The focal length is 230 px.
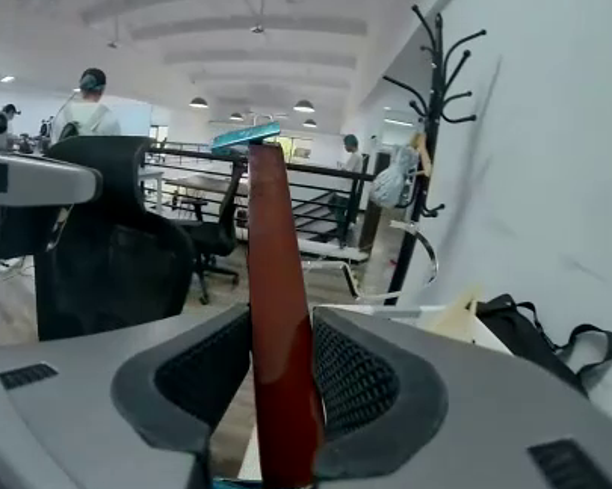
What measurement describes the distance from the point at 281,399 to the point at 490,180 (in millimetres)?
855

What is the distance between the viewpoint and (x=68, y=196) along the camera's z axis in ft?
0.338

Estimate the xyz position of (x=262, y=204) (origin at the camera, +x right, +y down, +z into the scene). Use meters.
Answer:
(-0.026, -0.023, 0.131)

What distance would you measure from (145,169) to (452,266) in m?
3.037

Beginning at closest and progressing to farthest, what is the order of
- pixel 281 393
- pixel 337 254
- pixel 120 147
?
pixel 281 393 → pixel 120 147 → pixel 337 254

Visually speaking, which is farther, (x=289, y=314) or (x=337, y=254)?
(x=337, y=254)

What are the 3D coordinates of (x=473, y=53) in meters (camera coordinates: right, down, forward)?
(0.707, -0.711, 0.612)

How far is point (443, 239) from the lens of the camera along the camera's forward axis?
0.919 metres

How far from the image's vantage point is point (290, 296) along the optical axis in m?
0.121

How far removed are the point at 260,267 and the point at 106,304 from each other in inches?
18.46

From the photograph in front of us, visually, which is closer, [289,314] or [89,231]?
[289,314]

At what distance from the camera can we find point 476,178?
2.316 feet

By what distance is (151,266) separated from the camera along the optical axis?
367 mm

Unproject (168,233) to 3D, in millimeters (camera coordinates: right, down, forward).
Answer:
(-237, -12, 357)

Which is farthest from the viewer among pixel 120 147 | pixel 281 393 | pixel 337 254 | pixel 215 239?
pixel 337 254

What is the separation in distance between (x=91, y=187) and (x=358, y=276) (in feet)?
8.139

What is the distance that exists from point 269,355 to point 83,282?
507 mm

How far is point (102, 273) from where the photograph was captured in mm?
363

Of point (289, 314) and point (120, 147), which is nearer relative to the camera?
point (289, 314)

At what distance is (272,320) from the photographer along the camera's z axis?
0.116 metres

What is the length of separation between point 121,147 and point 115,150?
1.3 centimetres

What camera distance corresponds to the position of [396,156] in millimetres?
659

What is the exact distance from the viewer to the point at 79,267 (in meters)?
0.355
